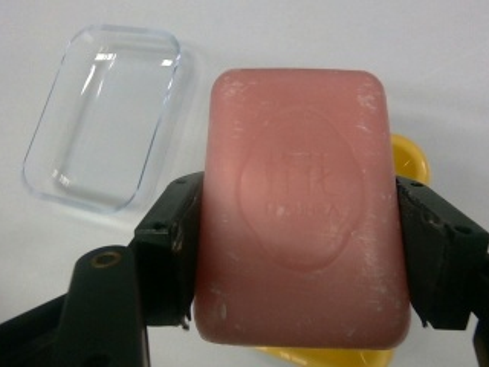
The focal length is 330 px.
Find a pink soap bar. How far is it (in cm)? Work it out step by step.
Location: (303, 286)
Opposite edges: (301, 346), (307, 71)
Size in pixels = sqrt((307 - 301)^2 + (346 - 71)^2) = 275 px
Actual size: about 6.5 cm
Distance = focal length * actual size / size in pixels = 330 * 6.5 / 275 = 7.8 cm
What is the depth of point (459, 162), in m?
0.21
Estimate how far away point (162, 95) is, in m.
0.26
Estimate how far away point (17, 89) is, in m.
0.29
